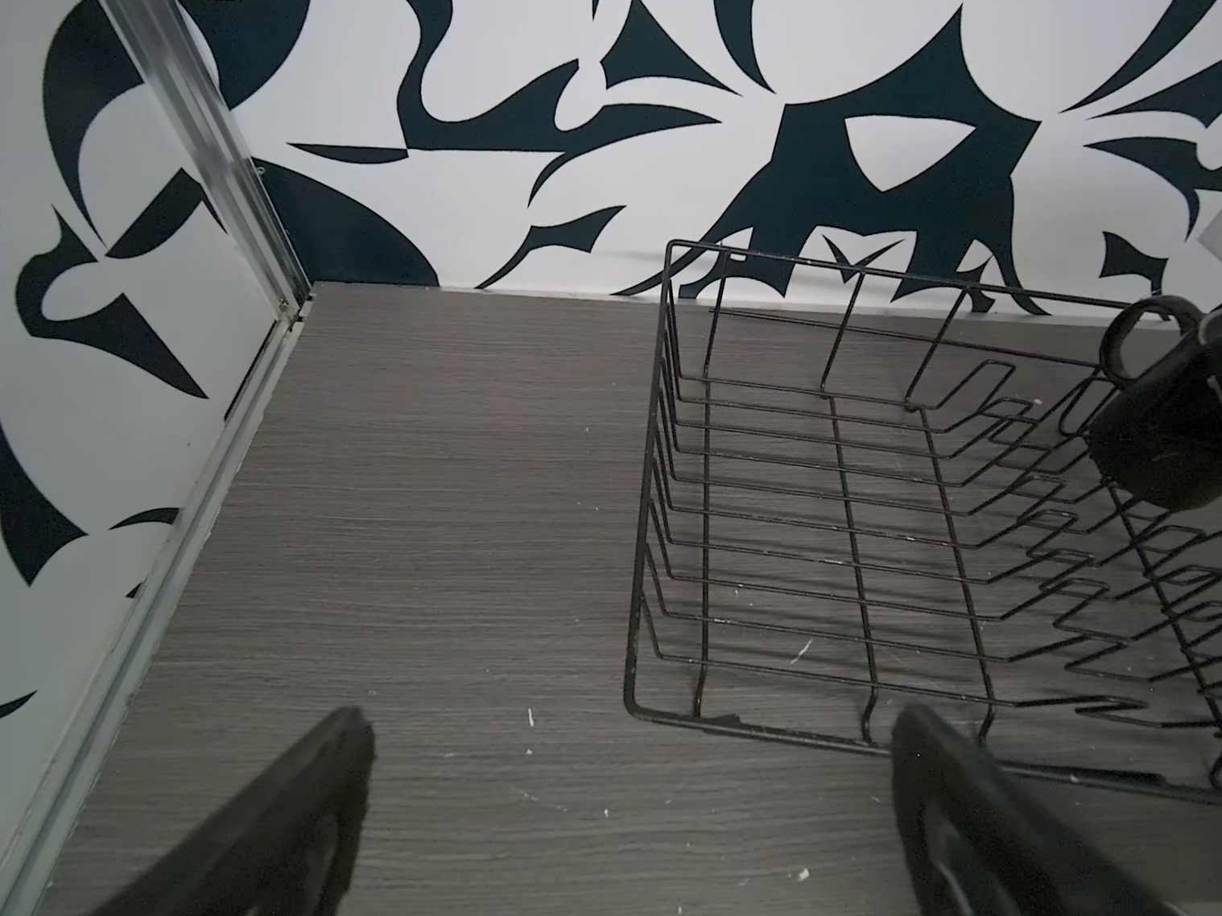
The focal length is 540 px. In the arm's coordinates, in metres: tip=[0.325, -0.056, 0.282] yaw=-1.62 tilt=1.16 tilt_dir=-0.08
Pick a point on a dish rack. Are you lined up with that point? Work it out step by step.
Dish rack: pixel (892, 546)
Where the gripper would land, going straight down: (589, 852)
Offset right in the image ≈ 0.231 m
Offset up in the image ≈ 0.182 m
Image right, in the arm's axes = (cos(yaw), sin(yaw)) = (cos(-1.62), sin(-1.62)) = (-0.049, -0.999)
Image up, in the arm's axes = (-sin(yaw), cos(yaw)) = (0.999, -0.049)
Move = offset right × image right + offset up × image up = 0.231 × (-0.049, -0.999) + 0.182 × (0.999, -0.049) = (0.170, -0.240) m
Target = tip + move = (0.325, -0.056) + (0.170, -0.240) = (0.495, -0.296) m
Distance to move = √(0.170² + (-0.240)²) = 0.294 m
Lined up (within 0.02 m)? 0.294 ≥ 0.02, so no
